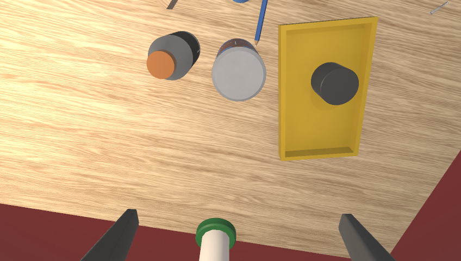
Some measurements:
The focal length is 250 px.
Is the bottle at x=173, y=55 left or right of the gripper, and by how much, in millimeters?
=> Left by 69 mm
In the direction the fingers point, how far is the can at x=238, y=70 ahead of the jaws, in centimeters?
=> Approx. 22 cm
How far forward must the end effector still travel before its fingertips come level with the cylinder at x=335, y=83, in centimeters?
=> Approx. 29 cm
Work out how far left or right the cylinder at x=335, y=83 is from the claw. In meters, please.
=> Right by 0.15 m
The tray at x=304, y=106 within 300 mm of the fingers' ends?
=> Nope
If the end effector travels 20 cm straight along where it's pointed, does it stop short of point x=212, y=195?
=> Yep
